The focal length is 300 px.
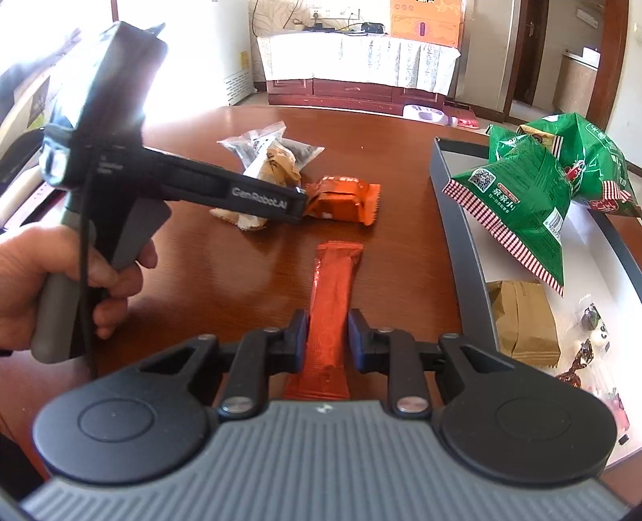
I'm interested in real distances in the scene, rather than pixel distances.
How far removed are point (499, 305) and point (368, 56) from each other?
177.9cm

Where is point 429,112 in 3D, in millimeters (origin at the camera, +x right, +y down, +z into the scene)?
(608, -782, 1546)

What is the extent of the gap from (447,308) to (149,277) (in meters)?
0.217

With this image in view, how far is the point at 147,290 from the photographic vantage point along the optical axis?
0.626 ft

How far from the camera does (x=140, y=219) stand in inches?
5.90

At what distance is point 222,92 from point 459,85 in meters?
1.658

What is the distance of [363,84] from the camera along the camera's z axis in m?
1.647

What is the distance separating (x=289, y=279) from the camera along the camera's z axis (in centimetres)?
20.1

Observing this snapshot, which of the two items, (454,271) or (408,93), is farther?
(408,93)

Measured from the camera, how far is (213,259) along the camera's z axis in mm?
214

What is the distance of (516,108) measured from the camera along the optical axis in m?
2.216

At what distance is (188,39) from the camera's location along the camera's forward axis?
1.390 m

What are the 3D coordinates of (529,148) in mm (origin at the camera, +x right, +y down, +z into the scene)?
(153, -73, 176)

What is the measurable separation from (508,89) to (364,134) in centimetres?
206.5

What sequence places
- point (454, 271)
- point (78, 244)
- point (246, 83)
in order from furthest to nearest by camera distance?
point (246, 83), point (454, 271), point (78, 244)

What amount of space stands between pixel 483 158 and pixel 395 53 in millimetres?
1553

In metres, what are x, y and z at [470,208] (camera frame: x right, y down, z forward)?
(0.099, -0.026, 0.186)

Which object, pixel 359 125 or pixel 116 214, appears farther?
pixel 359 125

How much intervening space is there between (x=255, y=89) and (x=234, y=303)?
2415 millimetres

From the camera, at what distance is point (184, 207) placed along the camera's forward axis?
263 millimetres

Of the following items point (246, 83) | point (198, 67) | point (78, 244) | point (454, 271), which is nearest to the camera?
point (78, 244)

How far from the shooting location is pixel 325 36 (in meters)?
1.458
